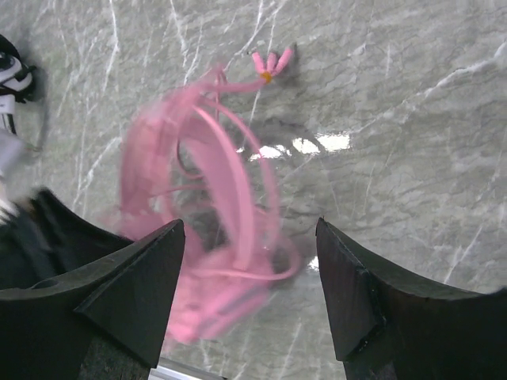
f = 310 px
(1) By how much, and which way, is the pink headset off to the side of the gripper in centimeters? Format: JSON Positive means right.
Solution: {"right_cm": -2.1}
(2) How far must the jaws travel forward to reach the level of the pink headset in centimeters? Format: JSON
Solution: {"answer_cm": 1.5}
